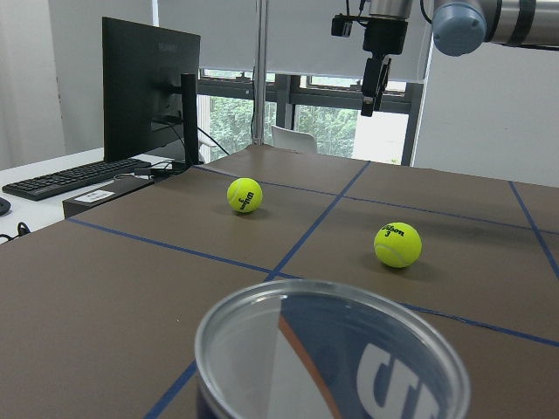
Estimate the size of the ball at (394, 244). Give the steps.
Real size ≈ 6.8 cm
Opposite edges: (374, 244), (421, 244)
Size in the image = 421 - 374 = 47 px
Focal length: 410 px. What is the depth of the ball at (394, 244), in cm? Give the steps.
Distance from the camera = focal length · real size / size in the image = 410 · 6.8 / 47 = 59.3 cm
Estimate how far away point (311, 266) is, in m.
0.607
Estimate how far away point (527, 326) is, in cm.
49.8
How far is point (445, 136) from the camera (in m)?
2.253
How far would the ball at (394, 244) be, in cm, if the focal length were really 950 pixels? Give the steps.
Distance from the camera = focal length · real size / size in the image = 950 · 6.8 / 47 = 137.4 cm
